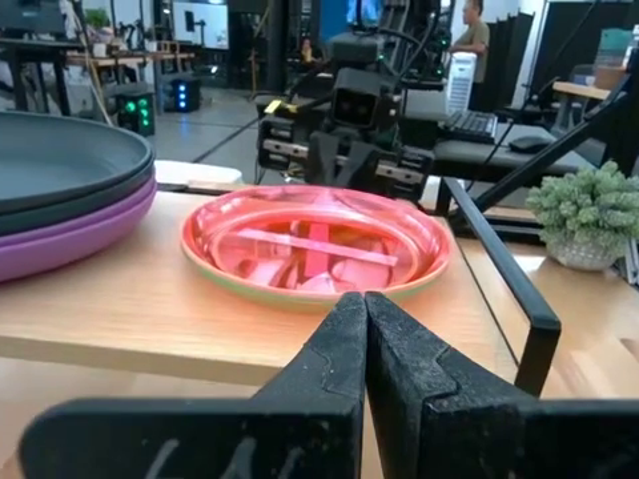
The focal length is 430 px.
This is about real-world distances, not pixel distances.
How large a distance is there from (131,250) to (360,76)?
292 millimetres

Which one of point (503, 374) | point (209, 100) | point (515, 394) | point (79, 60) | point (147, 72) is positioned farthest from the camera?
point (209, 100)

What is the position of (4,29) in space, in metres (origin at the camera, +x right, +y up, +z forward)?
(-2.451, 1.632, 3.369)

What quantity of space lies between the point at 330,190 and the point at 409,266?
104 millimetres

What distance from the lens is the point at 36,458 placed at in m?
0.035

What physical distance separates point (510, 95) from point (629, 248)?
4065 mm

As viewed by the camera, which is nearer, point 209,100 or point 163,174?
point 163,174

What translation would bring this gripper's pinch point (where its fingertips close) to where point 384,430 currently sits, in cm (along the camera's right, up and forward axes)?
(0.1, -1.8, -2.4)

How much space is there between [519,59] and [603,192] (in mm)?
4158

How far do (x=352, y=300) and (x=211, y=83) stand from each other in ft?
19.134

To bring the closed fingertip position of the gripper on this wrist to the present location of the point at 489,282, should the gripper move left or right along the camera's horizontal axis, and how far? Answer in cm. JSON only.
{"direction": "right", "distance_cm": 8.3}

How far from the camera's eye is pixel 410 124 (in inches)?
37.35

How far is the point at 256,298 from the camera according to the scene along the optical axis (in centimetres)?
19.9

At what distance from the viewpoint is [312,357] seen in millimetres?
71

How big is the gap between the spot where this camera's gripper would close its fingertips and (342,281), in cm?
12.0

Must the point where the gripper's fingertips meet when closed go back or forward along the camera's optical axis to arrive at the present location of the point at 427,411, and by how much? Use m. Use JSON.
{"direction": "back", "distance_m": 0.052}

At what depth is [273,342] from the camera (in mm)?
181

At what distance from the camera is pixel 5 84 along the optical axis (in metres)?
3.754

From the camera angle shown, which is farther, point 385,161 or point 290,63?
point 290,63

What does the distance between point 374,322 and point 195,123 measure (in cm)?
545.9

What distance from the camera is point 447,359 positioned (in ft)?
0.228

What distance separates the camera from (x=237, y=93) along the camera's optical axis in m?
5.611

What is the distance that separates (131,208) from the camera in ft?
0.800

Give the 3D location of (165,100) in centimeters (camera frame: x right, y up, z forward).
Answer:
(-183.8, 166.2, 517.4)

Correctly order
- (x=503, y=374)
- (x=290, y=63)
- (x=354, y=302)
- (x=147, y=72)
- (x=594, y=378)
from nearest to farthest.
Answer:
(x=354, y=302)
(x=503, y=374)
(x=594, y=378)
(x=290, y=63)
(x=147, y=72)

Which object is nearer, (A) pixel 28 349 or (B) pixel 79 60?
(A) pixel 28 349

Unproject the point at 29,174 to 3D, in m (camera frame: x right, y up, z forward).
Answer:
(-0.189, 0.042, 0.282)
